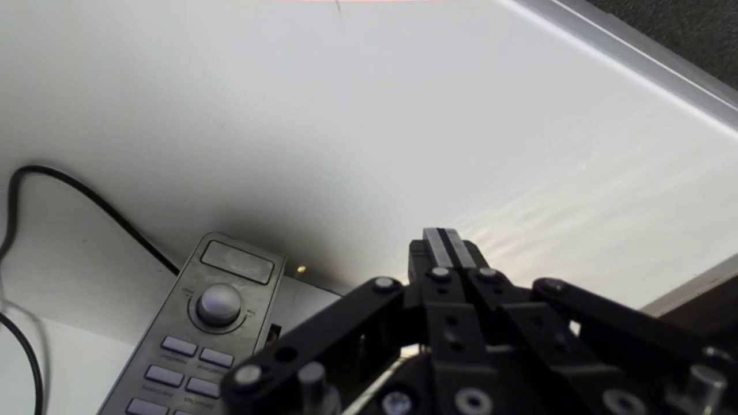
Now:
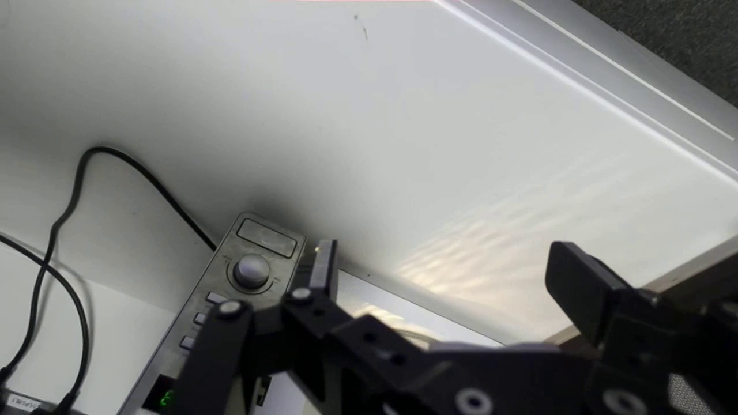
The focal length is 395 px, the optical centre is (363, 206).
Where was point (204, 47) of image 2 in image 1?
[139, 34]
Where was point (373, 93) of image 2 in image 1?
[352, 81]
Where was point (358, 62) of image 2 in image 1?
[332, 42]
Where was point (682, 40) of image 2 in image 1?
[671, 20]
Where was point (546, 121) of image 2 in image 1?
[565, 103]
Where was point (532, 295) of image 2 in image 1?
hidden
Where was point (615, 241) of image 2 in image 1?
[645, 240]
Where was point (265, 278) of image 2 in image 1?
[236, 312]
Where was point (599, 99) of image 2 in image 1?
[629, 72]
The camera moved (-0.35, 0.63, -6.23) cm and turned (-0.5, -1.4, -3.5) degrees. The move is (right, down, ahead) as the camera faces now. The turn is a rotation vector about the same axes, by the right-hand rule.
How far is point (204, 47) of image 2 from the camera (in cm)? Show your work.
Same point in image 1: (139, 34)
Lens distortion: small
With the camera's turn undone = (139, 34) rotated by (0.5, 1.4, 3.5) degrees = (162, 19)
Disparity in x = 162 − 204 = -42 px
Pixels from centre = 162 − 363 = -201 px
Depth = (focal length × move right − pixels from centre × move ahead) / disparity = (395 × (-0.35) − (-201) × (-6.23)) / (-42) = (-138.25 − 1252.23) / (-42) = -1390.48 / (-42) = 33.1 cm
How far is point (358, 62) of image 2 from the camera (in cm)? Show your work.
Same point in image 1: (332, 42)
Lens distortion: small
With the camera's turn undone = (332, 42) rotated by (0.5, 1.4, 3.5) degrees = (352, 37)
Disparity in y = 37 − 62 = -25 px
Pixels from centre = 37 − 206 = -169 px
Depth = (focal length × move down − pixels from centre × move ahead) / disparity = (395 × 0.63 − (-169) × (-6.23)) / (-25) = (248.85 − 1052.87) / (-25) = -804.02 / (-25) = 32.2 cm
